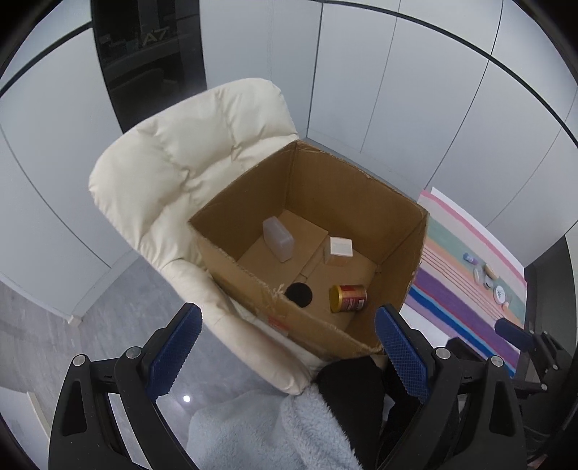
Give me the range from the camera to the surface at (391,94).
around 86.2 centimetres
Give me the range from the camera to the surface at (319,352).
around 34.9 centimetres
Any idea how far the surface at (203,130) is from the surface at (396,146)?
around 108.4 centimetres
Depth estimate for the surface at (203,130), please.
around 40.1 centimetres
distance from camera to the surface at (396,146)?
around 106.8 centimetres
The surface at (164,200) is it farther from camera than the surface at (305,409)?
yep
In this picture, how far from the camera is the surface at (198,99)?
around 37.4 centimetres
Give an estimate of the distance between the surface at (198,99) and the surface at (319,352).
around 55.3 centimetres
